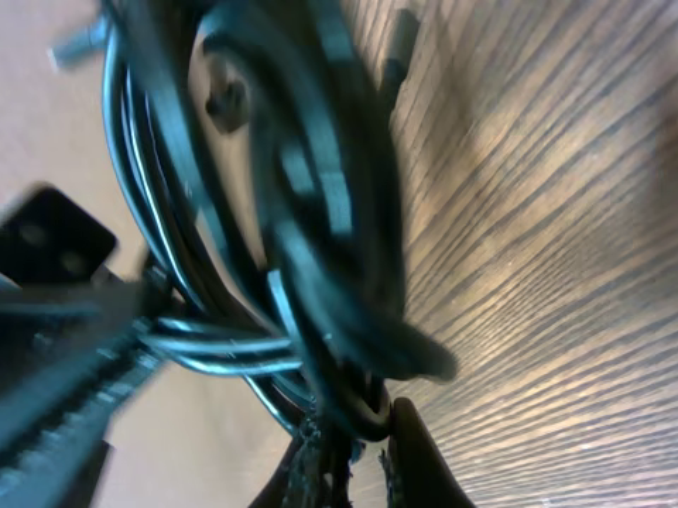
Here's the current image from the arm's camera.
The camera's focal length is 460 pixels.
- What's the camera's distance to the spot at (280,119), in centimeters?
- 9.1 centimeters or so.
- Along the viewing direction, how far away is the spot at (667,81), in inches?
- 4.3 inches or so.
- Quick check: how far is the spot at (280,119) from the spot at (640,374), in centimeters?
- 13.2 centimeters
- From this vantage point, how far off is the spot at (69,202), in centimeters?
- Close to 20.7 centimeters.
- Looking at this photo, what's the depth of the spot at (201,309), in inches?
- It's roughly 4.8 inches from the lens.
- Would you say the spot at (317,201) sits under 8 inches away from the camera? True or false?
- True.
